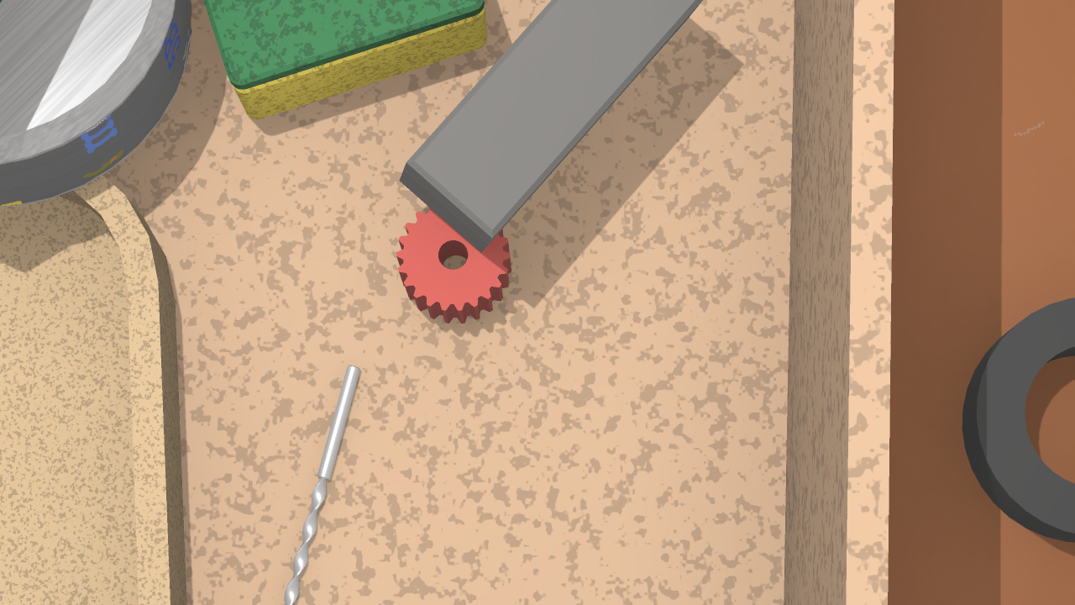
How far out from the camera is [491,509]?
1.799 ft

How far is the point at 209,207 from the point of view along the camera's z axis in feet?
1.838

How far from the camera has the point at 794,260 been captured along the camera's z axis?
547 mm

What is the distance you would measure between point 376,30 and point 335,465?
99mm

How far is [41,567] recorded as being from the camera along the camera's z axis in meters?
0.544

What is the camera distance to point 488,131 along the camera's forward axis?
0.513 m

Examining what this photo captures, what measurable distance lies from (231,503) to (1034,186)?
7.80 inches

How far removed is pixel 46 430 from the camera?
0.549 metres

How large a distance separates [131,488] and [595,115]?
13.5cm

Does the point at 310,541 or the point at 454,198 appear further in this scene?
the point at 310,541

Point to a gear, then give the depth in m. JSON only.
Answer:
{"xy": [444, 282], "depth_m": 0.539}

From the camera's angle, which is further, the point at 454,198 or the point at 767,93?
the point at 767,93

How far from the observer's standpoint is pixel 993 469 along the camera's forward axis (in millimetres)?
533

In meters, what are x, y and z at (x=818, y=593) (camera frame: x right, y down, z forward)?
(0.055, 0.057, 0.474)

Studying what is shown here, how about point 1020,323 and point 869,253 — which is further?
point 1020,323

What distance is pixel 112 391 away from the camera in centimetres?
55.0

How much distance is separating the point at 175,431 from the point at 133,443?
18 millimetres

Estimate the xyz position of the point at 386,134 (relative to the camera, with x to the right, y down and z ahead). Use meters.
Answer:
(-0.035, -0.039, 0.563)
